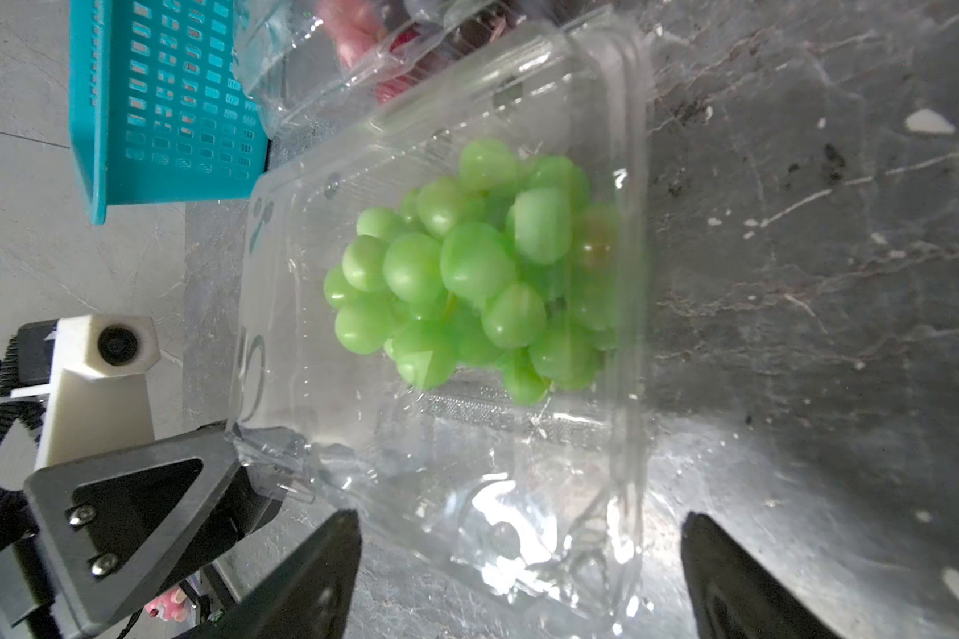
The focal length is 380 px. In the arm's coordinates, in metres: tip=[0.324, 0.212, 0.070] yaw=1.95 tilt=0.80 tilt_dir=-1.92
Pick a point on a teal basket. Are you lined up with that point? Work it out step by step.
Teal basket: at (165, 128)
Spot straight below the gripper: (624, 464)
Error right in the image ~ -0.308 m
Error up in the image ~ 0.177 m
Image right, in the arm's axes = (cos(yaw), sin(yaw)) = (cos(1.95), sin(1.95)) = (-0.370, 0.929)
Image up, in the arm's axes = (-sin(yaw), cos(yaw)) = (-0.929, -0.370)
Move = error right * image right + error up * image up = -0.308 * (-0.370, 0.929) + 0.177 * (-0.929, -0.370) = (-0.050, -0.352) m
Target = tip + move = (0.324, 0.212) + (-0.050, -0.352) = (0.274, -0.140) m
Length of the move = sqrt((-0.050)**2 + (-0.352)**2) = 0.356 m
Lined up (within 0.02 m)? 0.356 >= 0.02, so no
